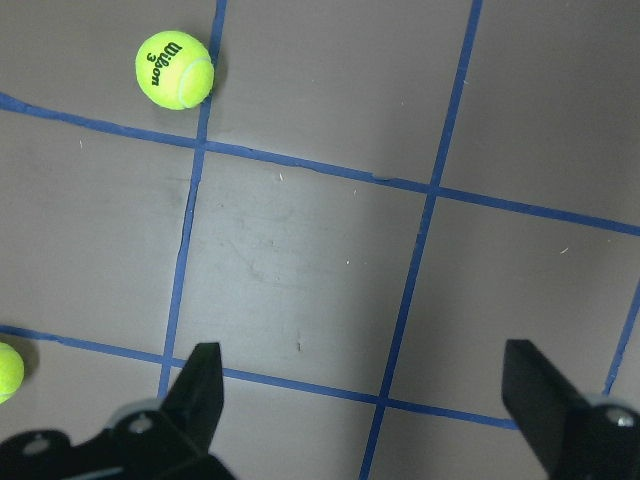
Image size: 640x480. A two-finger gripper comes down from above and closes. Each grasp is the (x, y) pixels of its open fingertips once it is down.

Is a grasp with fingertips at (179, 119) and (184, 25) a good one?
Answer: Yes

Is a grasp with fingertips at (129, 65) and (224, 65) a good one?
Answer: Yes

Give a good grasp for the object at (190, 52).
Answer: [[156, 116], [199, 26]]

